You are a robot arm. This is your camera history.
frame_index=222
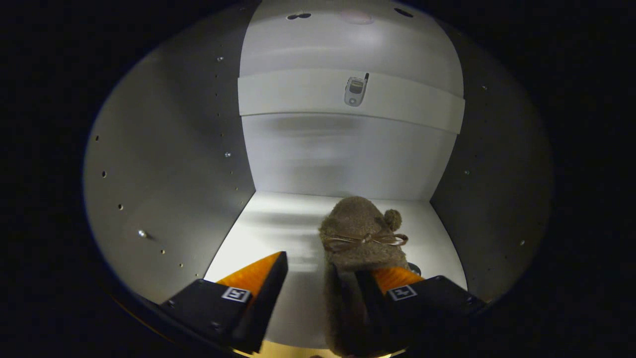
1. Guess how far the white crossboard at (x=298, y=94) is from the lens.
Its depth is about 0.170 metres.
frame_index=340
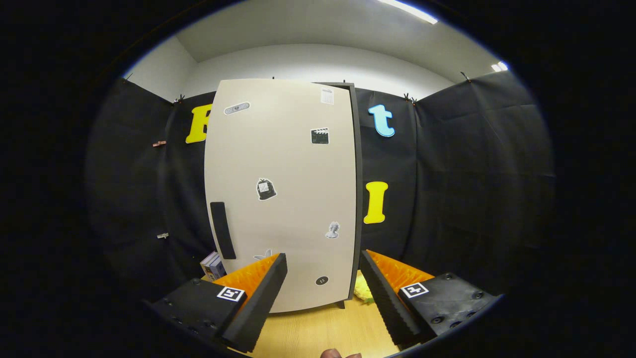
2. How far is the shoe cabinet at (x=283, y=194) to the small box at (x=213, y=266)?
Close to 0.473 metres.
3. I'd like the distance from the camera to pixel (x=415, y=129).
1.008 metres or so.
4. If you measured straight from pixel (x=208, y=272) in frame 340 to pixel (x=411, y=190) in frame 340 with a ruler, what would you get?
They're about 1.261 metres apart.
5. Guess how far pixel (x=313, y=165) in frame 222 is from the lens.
About 0.231 metres.
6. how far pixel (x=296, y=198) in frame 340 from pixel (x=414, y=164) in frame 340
Somewhere around 1.014 metres.
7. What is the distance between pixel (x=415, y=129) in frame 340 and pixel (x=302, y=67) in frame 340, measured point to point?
0.997 metres or so.
